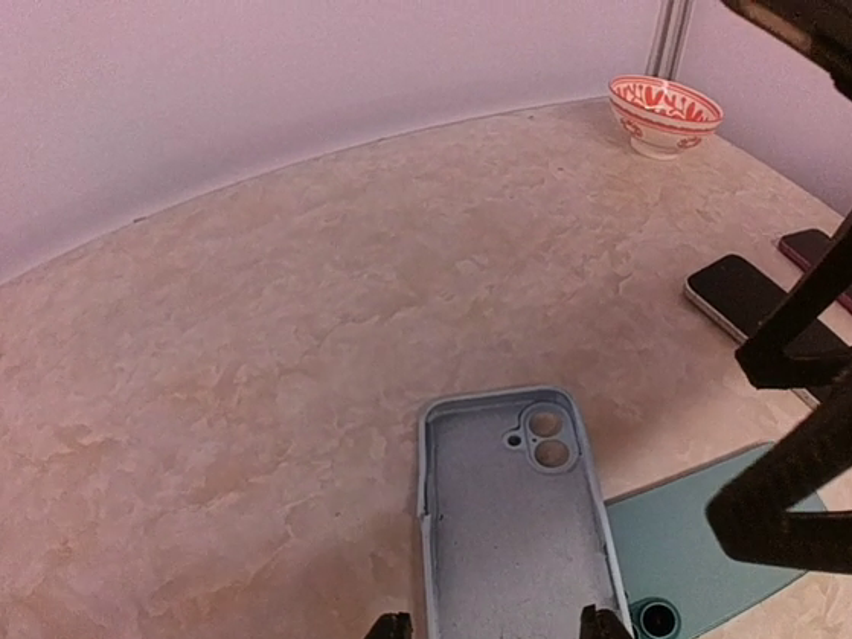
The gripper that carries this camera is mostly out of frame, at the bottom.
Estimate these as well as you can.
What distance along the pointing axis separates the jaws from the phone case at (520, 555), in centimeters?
9.9 centimeters.
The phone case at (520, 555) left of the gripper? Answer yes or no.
No.
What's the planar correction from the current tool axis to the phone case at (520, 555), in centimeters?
1.2 centimeters right; 8.1 centimeters down.
